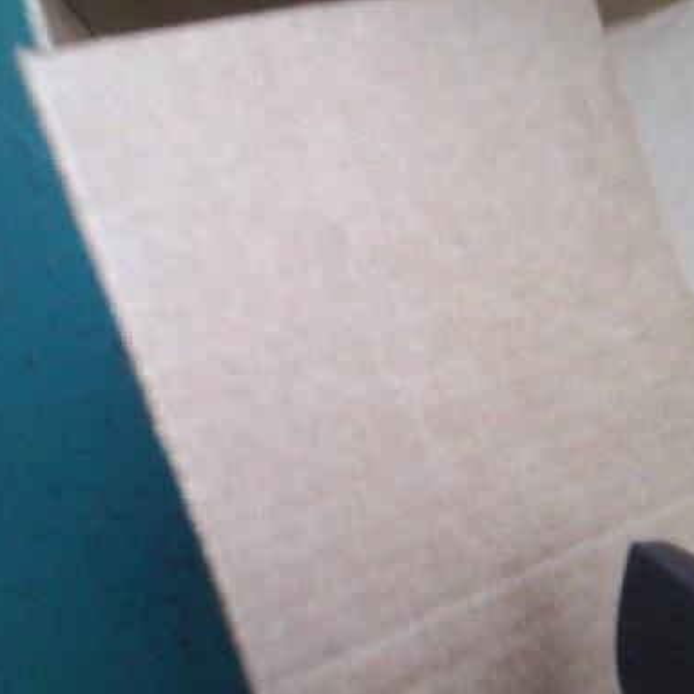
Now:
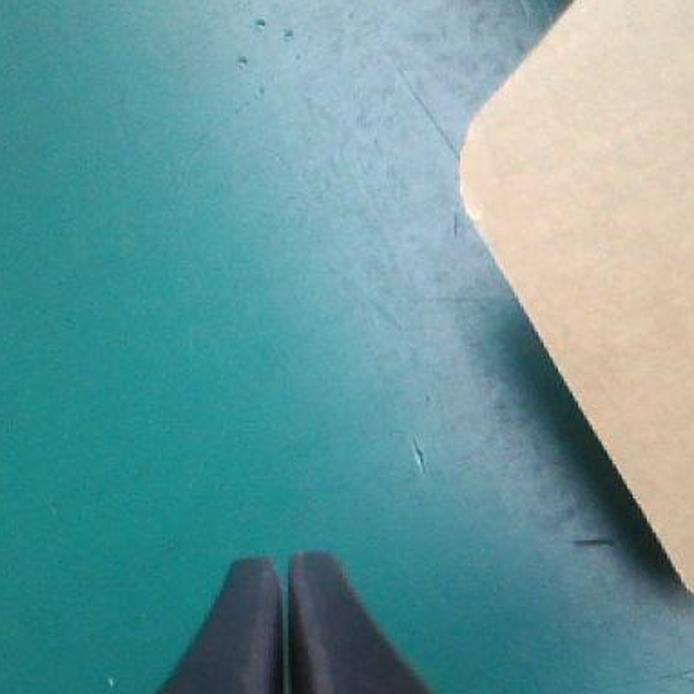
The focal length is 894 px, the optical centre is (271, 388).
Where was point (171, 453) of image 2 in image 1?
out of view
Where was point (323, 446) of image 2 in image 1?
out of view
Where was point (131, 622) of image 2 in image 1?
out of view
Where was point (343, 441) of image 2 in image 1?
out of view
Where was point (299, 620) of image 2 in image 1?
on the gripper
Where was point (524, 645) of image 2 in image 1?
out of view
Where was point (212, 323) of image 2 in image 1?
out of view
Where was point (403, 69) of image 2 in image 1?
out of view
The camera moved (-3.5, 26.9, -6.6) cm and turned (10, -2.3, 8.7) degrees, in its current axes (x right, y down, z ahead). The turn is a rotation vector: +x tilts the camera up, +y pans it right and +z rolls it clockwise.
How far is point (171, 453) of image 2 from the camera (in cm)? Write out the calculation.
In image 1: out of view, so can't triangulate
Estimated depth ≈ 27.6 cm
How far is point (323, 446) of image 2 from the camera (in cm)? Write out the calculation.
In image 1: out of view, so can't triangulate
Estimated depth ≈ 26.3 cm
